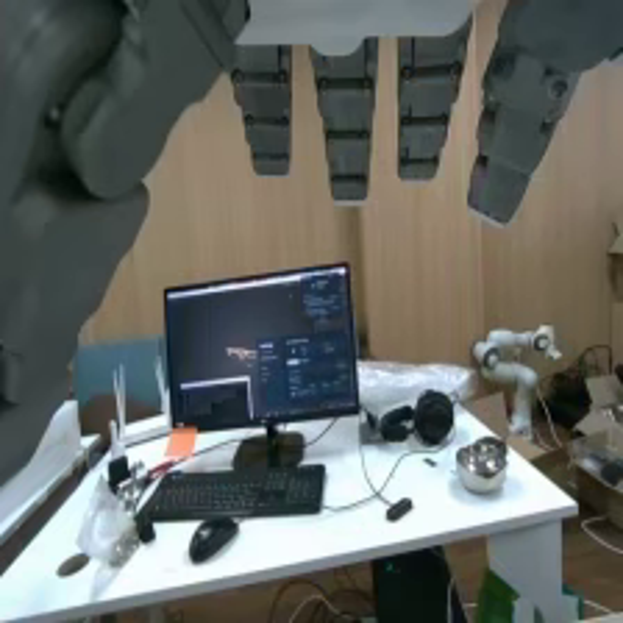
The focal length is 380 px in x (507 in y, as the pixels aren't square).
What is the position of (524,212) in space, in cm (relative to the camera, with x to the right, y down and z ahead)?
(162.4, -56.9, 294.8)

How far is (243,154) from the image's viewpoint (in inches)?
106.52

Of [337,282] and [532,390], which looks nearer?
[337,282]

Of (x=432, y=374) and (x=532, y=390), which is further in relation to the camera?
(x=532, y=390)

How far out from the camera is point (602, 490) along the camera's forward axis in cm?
189.1

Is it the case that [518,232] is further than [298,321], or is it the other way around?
[518,232]

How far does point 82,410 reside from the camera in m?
2.221

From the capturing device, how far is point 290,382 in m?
1.092

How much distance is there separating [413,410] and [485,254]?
83.51 inches

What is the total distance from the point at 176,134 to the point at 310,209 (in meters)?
1.016

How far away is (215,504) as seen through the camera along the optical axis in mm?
909

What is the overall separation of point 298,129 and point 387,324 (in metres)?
1.213

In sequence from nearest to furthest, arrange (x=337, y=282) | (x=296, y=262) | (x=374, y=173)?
(x=337, y=282) → (x=374, y=173) → (x=296, y=262)

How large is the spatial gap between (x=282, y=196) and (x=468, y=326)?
1.501 meters

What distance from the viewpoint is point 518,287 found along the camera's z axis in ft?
9.830

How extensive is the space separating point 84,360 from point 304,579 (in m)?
1.648

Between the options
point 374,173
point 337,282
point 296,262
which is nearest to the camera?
point 337,282

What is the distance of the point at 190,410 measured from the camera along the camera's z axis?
1104 mm

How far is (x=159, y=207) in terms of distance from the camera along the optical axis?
8.884 feet

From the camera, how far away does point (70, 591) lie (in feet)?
2.403

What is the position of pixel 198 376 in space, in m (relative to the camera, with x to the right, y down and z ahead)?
(-0.339, 0.147, 1.105)

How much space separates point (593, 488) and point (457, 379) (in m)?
1.310

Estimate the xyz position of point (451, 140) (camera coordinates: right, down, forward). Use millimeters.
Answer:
(925, -865, 2575)
